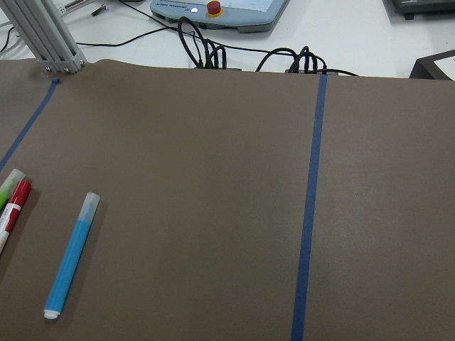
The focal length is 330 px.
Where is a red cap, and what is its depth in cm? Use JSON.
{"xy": [23, 190], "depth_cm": 39.7}
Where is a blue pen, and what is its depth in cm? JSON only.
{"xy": [62, 283], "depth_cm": 32.5}
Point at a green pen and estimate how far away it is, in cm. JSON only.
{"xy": [16, 175], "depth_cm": 41.2}
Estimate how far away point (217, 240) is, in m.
0.341
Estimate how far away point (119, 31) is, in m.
0.769
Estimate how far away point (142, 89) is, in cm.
48.5
